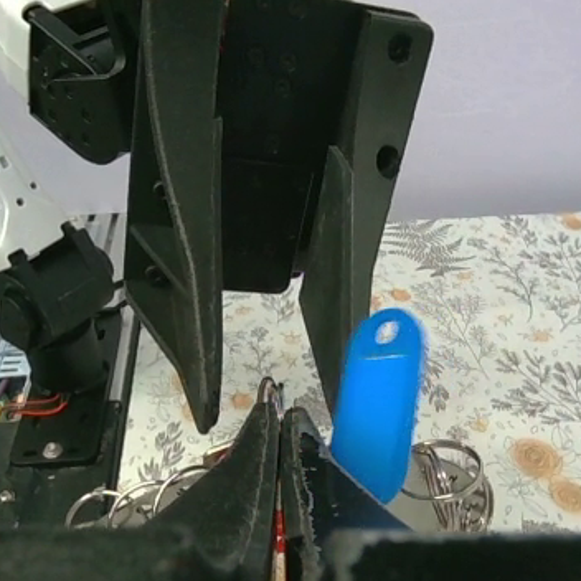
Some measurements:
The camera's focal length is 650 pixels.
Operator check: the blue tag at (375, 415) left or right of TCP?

right

